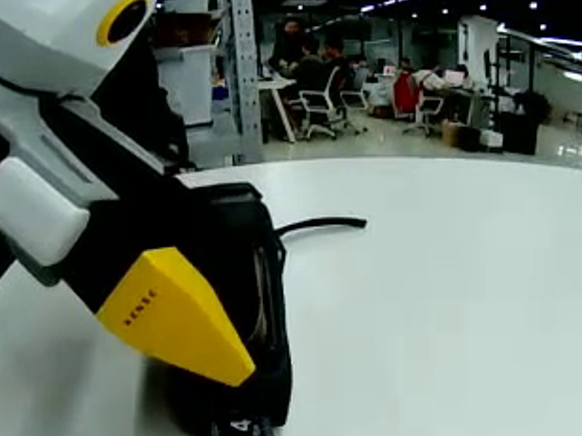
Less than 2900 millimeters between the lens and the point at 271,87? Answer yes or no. no
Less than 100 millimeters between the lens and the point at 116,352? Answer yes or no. no
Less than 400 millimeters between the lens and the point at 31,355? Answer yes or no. yes
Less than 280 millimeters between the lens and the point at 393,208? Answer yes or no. no
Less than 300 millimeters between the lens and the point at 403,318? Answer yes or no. yes
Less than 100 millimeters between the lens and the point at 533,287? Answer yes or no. no
